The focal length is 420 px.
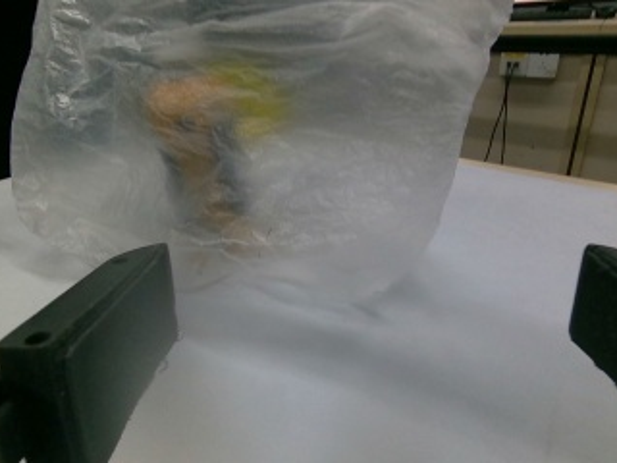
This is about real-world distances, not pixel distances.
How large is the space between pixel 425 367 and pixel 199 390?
11.7cm

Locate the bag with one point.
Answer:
(253, 145)

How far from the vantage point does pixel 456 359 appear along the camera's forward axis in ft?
0.716

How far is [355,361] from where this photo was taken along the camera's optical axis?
0.733ft

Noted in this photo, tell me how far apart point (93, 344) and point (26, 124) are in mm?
335

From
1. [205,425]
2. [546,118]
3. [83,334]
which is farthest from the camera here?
[546,118]

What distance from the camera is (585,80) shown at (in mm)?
1264

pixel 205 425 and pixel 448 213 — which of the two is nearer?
pixel 205 425

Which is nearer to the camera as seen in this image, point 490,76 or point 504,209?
point 504,209

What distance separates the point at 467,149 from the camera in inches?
62.53

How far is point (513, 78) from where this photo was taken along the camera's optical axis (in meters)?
1.391

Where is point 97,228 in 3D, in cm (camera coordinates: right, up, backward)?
(-15.7, 0.2, -32.2)

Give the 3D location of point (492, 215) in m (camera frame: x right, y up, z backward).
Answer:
(0.160, 0.014, -0.354)

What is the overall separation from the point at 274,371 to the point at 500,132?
1.518m

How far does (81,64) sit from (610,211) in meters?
0.434

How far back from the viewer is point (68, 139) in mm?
315

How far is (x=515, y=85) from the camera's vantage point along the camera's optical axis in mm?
1394

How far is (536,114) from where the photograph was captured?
139.0cm
